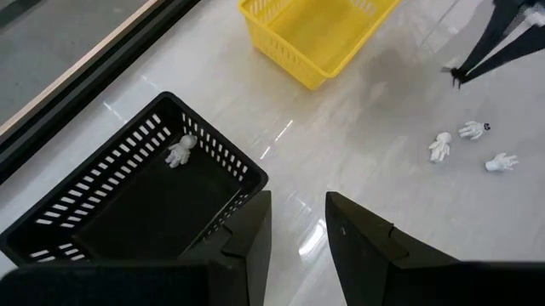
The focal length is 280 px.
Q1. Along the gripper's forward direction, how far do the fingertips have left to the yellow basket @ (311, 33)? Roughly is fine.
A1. About 25 cm.

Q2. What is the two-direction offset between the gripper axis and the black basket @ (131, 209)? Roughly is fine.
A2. You'd move 14 cm left and 7 cm down.

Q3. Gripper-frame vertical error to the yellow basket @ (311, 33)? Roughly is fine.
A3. Move the gripper 8 cm up.

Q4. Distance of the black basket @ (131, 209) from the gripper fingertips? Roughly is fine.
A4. The gap is 20 cm.

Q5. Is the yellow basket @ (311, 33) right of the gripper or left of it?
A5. Right.

